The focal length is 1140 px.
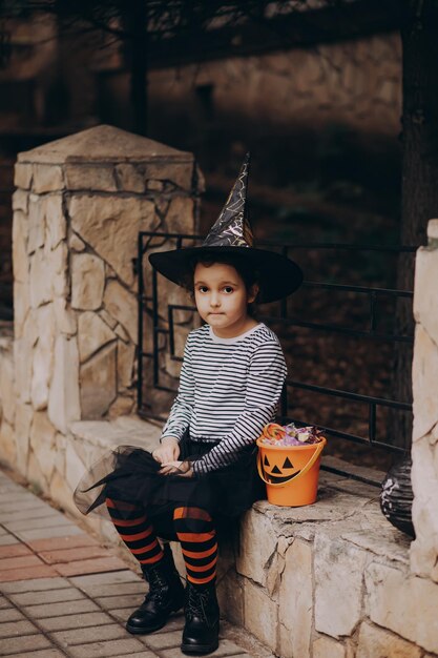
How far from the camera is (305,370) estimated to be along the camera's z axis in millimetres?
8281

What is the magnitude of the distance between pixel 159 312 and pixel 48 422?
0.80 m

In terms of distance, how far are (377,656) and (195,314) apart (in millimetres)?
2452

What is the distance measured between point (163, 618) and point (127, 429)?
126 cm

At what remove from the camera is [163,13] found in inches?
235

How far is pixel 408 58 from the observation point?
5.39 m

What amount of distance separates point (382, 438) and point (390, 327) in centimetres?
161

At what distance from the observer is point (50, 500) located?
567cm

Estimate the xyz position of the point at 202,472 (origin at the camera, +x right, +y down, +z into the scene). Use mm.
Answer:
(-58, 496, 3947)

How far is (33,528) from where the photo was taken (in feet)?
17.1

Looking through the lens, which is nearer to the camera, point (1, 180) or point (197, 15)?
point (197, 15)

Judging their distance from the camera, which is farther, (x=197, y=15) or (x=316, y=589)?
(x=197, y=15)

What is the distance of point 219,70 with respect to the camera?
12.5 metres

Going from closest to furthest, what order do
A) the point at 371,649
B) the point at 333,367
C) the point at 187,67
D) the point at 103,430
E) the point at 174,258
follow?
1. the point at 371,649
2. the point at 174,258
3. the point at 103,430
4. the point at 333,367
5. the point at 187,67

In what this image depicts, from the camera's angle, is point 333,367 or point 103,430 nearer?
point 103,430

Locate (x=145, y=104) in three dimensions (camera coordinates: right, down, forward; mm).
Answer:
(-480, -1464, 7457)

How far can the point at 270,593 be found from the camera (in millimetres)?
3850

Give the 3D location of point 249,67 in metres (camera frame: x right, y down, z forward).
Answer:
(0.32, -2.76, 12.07)

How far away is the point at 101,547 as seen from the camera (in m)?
5.02

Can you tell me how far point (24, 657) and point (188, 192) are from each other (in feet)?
8.07

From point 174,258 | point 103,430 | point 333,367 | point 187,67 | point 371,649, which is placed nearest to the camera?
point 371,649

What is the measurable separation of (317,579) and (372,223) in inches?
284

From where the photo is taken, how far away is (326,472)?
14.8ft
